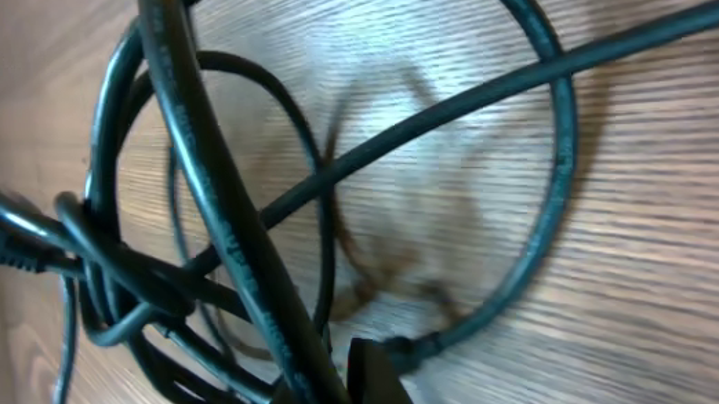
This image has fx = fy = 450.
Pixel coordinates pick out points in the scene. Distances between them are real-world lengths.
Quick check: how far is the point at x=418, y=334 from the point at x=707, y=112? Round it.
Answer: About 0.10m
which of the point at x=429, y=313 and the point at x=707, y=112 does the camera see from farther away
Answer: The point at x=429, y=313
Which of the two, the point at x=686, y=4 or the point at x=418, y=334, is further from the camera?
Answer: The point at x=418, y=334
Estimate how far from the lens the point at x=413, y=79 is. Round it.
Answer: About 0.14m
Report the depth value at the point at x=387, y=384. Round it.
Answer: About 0.07m
